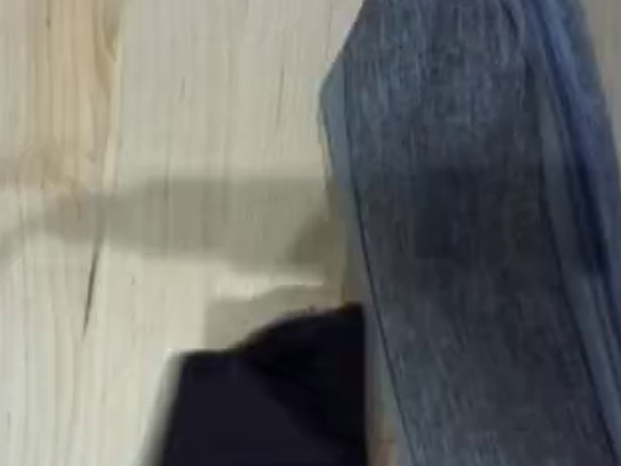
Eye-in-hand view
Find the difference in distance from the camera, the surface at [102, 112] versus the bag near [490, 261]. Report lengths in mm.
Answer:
79 mm
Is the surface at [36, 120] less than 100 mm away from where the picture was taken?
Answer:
no
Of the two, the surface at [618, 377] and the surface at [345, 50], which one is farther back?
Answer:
the surface at [345, 50]
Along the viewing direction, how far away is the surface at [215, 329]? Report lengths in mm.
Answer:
265 mm
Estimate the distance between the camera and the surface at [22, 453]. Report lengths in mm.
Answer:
260 mm
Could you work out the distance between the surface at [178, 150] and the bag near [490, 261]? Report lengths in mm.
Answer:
130 mm
